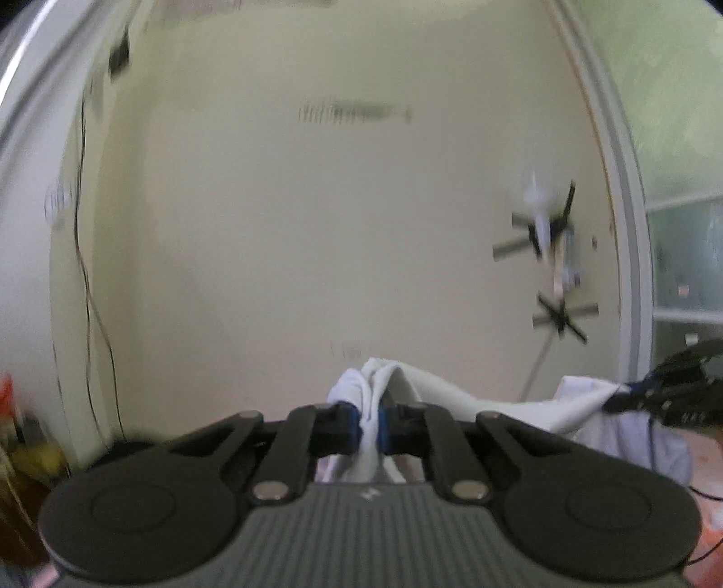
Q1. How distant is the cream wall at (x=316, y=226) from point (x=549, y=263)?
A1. The distance is about 55.4 cm.

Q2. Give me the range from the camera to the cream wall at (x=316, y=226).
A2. Approximately 66.0 cm.

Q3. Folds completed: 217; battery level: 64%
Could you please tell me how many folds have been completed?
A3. 217 folds have been completed.

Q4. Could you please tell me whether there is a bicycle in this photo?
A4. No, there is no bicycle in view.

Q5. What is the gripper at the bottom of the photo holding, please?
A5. White and blue fabric

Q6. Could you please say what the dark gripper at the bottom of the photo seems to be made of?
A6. It seems to be made mostly of black plastic.

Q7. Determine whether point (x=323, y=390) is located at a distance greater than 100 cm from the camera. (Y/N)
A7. N

